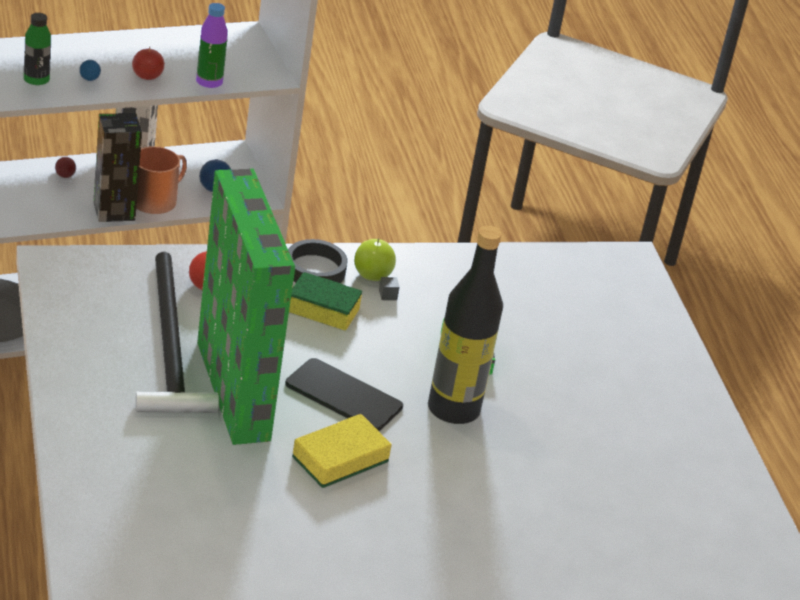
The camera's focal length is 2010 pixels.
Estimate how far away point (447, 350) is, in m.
2.736
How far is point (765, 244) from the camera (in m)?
4.700
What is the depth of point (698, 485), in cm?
276.7
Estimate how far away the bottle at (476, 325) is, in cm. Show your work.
Actual size ≈ 7.4 cm
Opposite edges: (444, 319), (498, 330)
Size in the image = √((498 − 444)² + (330 − 319)²) = 55 px
Depth = focal length × actual size ÷ size in the image = 2010 × 7.4 ÷ 55 = 270.4 cm
